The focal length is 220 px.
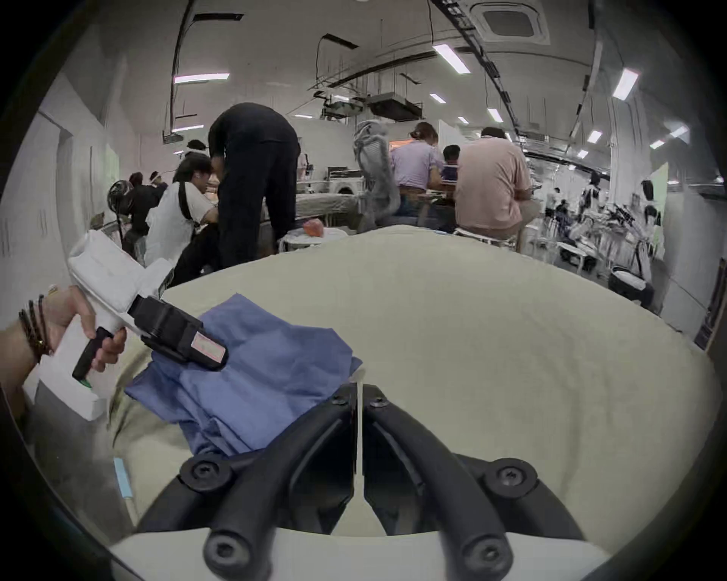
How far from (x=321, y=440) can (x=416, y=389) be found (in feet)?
0.562

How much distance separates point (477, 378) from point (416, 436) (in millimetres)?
200

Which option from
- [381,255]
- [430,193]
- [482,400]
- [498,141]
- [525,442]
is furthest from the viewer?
[430,193]

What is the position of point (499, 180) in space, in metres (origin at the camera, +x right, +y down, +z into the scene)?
(0.683, -0.552, 0.849)

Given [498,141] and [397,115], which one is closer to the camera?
[498,141]

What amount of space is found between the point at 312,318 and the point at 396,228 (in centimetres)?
73.2

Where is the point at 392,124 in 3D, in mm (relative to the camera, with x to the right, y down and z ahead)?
(923, -5283, 5480)

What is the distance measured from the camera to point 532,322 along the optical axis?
12.05 inches

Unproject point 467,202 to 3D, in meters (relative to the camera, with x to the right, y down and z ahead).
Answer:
(0.550, -0.462, 0.991)

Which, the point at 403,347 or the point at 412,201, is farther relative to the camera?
the point at 412,201

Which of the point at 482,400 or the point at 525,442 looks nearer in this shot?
the point at 525,442

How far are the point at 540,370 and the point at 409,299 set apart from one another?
0.244m

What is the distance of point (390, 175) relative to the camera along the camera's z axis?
3.997 ft

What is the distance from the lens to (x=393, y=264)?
1.738 feet

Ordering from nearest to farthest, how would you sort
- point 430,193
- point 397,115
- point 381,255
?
point 381,255 → point 430,193 → point 397,115

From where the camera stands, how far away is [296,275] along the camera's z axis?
1.547ft

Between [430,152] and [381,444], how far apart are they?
1.606 m

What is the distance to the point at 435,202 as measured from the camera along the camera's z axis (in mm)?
1338

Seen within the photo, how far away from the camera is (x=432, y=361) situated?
0.247m

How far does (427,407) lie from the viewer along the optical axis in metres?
0.190

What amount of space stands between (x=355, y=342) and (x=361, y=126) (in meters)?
1.367

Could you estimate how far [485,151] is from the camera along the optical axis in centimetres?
83.5

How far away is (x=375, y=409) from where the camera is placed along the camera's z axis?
80 millimetres
